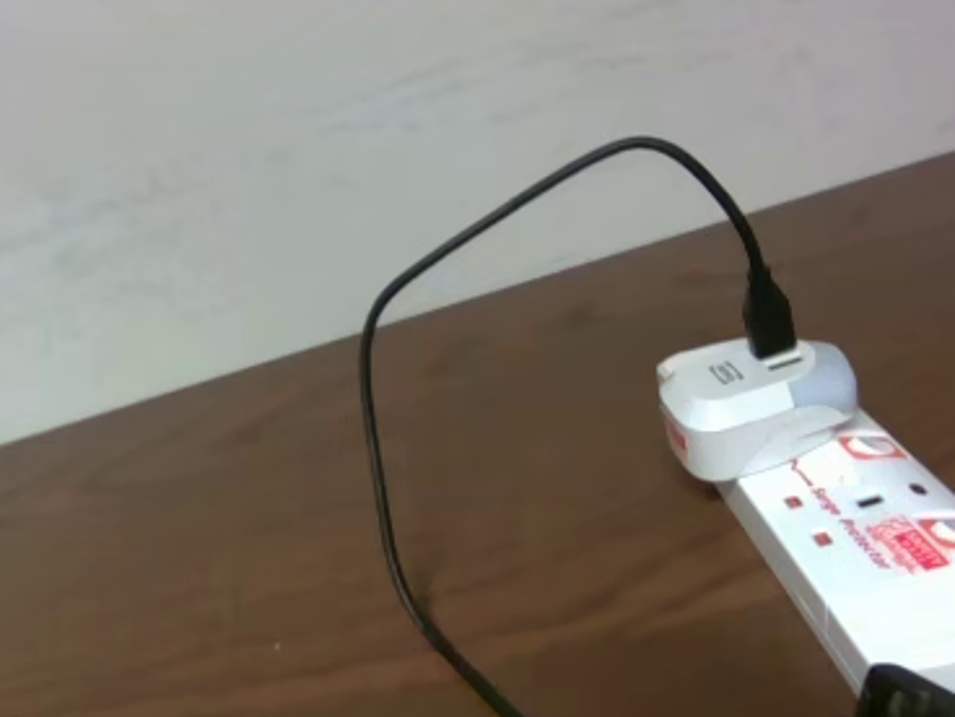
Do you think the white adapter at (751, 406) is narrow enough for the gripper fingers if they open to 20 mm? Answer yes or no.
No.

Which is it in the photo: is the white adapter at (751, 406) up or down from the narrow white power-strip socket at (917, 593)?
Up.

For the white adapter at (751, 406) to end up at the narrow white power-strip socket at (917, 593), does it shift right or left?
Right.

